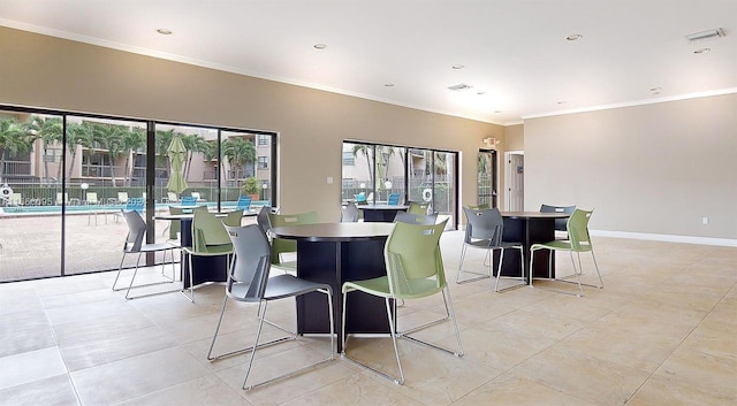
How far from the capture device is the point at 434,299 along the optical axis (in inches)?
170

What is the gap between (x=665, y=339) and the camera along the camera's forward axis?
3182 mm

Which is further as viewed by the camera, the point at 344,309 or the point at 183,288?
the point at 183,288

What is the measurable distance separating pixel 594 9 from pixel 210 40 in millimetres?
4615

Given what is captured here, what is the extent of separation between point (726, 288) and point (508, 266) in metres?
2.35

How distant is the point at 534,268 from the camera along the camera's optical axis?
5312 millimetres

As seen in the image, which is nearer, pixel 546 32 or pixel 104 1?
pixel 104 1

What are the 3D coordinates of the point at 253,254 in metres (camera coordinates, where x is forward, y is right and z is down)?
(2.58, -0.69, 0.31)

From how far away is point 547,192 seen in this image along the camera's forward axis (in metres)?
10.8

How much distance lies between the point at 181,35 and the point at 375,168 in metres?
4.85

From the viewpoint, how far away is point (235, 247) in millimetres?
2676

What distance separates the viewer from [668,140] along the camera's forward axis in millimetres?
8906

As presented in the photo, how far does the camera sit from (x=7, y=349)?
3023 mm

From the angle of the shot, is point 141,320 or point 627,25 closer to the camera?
point 141,320

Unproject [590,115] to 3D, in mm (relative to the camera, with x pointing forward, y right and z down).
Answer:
(10000, 5162, -2038)

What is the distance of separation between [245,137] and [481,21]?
13.9 ft

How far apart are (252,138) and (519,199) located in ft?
27.3

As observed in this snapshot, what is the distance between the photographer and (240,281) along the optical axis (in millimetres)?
2650

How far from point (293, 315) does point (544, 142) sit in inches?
356

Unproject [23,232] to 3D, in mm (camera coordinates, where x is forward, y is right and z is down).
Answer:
(5465, -4389, 381)

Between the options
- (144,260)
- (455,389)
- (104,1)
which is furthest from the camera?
(144,260)

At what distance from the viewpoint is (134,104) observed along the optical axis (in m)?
5.93

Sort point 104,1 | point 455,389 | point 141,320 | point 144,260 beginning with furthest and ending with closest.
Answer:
1. point 144,260
2. point 104,1
3. point 141,320
4. point 455,389
